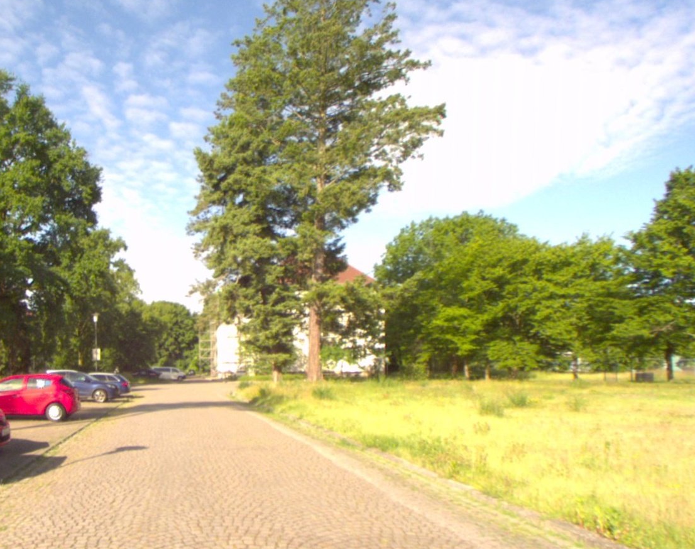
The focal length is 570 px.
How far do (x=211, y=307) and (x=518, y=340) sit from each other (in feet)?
75.5

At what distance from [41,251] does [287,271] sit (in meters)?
21.6

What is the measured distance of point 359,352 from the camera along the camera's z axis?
40128 millimetres

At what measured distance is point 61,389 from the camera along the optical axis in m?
15.6

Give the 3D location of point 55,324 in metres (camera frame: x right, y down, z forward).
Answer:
(-23.39, 3.45, 42.38)

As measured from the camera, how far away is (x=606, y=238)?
45.5 meters

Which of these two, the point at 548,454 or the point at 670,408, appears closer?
the point at 548,454

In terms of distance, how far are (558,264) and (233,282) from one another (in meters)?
22.9

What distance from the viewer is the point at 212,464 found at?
900 cm

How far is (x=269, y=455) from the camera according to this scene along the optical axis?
1049 cm

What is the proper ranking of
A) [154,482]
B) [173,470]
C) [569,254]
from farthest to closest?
1. [569,254]
2. [173,470]
3. [154,482]

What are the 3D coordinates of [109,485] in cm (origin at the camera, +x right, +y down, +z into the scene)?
(-322, 287, 710)

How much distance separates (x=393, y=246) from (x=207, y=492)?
6397 cm

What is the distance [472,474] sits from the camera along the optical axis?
27.6 ft

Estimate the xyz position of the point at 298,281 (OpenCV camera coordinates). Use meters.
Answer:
(-3.92, 0.48, 44.78)

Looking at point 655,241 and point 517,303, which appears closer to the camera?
point 655,241

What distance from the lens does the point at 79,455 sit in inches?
388

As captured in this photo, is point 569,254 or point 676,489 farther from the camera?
point 569,254

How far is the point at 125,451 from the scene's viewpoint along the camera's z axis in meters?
10.3

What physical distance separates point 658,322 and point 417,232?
1475 inches

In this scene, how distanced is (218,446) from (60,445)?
360 centimetres

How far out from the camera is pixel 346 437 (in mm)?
12821

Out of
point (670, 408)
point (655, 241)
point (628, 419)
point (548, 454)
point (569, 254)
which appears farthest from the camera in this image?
point (569, 254)
